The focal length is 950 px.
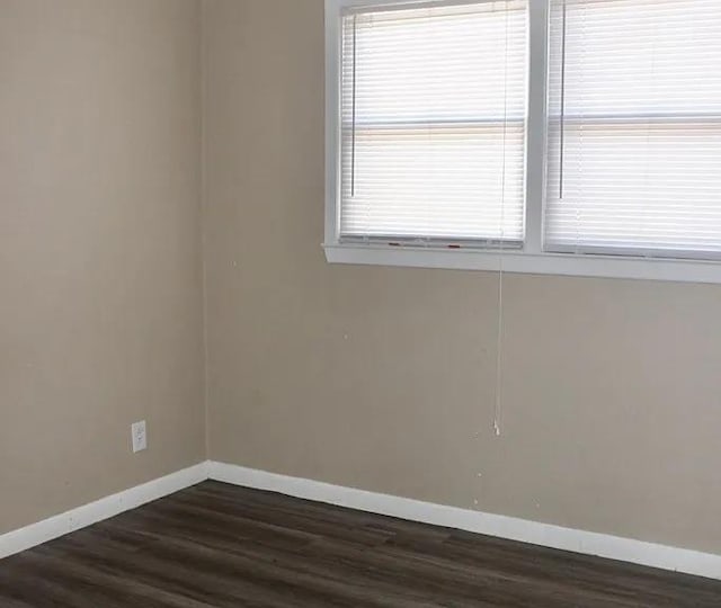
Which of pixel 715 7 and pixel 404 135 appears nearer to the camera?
pixel 715 7

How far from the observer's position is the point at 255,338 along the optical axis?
4359mm

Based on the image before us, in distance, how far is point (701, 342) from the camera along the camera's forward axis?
3.41 metres

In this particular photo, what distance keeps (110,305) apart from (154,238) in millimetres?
394

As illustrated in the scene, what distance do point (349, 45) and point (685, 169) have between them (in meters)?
1.46

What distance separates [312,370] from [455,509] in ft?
2.87

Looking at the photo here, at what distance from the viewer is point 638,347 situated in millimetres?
3512

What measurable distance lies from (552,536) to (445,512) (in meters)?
0.46

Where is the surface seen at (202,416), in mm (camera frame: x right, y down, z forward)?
(-754, 534, 4512)

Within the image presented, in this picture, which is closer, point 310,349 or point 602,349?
point 602,349

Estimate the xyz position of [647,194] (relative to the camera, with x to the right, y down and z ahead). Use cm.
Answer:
(104, -40, 343)

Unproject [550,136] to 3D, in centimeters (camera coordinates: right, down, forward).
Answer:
(72, -63, 358)

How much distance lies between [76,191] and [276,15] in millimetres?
1181

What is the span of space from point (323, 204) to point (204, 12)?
109 cm

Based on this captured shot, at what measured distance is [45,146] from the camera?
361 cm

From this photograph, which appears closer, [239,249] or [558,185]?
[558,185]

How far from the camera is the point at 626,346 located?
3.53m

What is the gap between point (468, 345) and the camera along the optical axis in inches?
151

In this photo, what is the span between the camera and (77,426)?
12.6 ft

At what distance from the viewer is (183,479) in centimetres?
440

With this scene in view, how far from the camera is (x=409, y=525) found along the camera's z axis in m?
3.95
